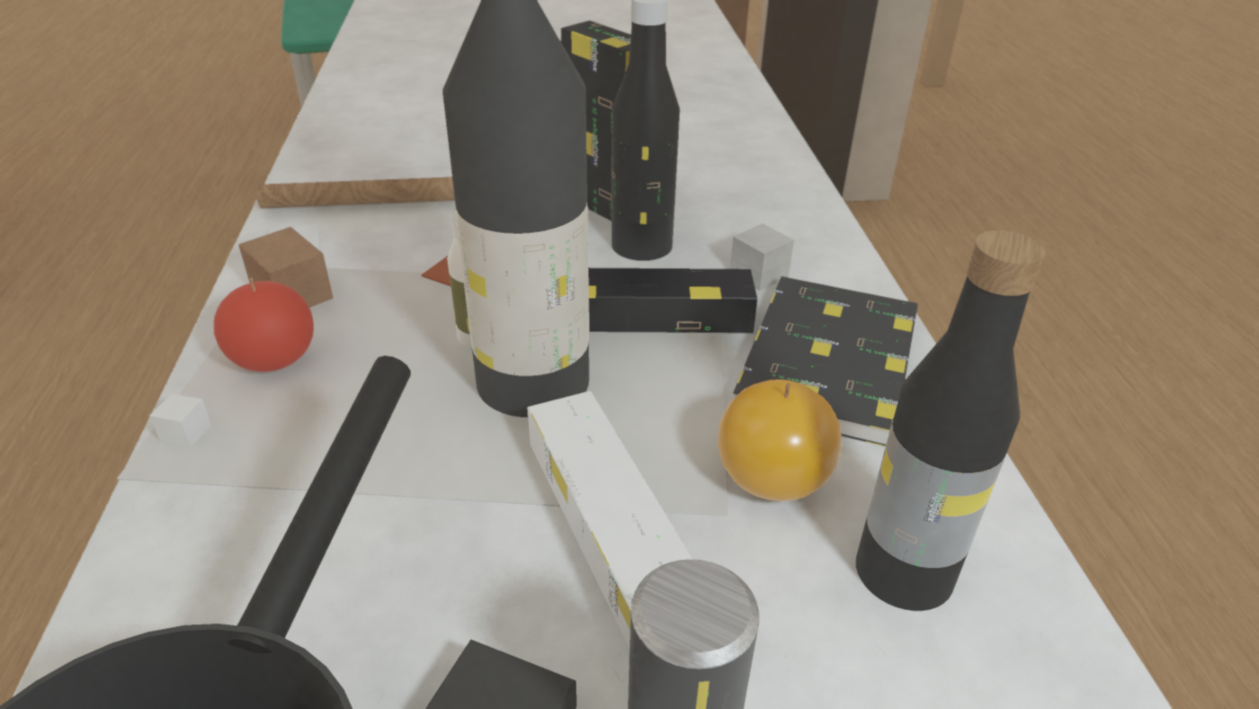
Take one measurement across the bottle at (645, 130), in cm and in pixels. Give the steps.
Physical size ~ 5.7 cm
Edge pixels: (612, 129), (678, 131)
Apparent size = sqrt((678 - 612)**2 + (131 - 129)**2) = 66 px
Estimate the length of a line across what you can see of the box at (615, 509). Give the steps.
Physical size ~ 5.5 cm
Edge pixels: (572, 530), (651, 492)
Apparent size = sqrt((651 - 572)**2 + (530 - 492)**2) = 88 px
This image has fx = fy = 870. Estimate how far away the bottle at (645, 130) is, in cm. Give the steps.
Depth = focal length * physical size / apparent size = 870 * 5.7 / 66 = 75.1 cm
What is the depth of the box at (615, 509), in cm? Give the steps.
Depth = focal length * physical size / apparent size = 870 * 5.5 / 88 = 54.4 cm
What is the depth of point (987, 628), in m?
0.508
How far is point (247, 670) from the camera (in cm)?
40.6
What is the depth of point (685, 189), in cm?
94.7
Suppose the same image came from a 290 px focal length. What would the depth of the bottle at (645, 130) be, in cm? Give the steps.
Depth = focal length * physical size / apparent size = 290 * 5.7 / 66 = 25.0 cm
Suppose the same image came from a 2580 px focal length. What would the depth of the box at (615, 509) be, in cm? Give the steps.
Depth = focal length * physical size / apparent size = 2580 * 5.5 / 88 = 161.2 cm
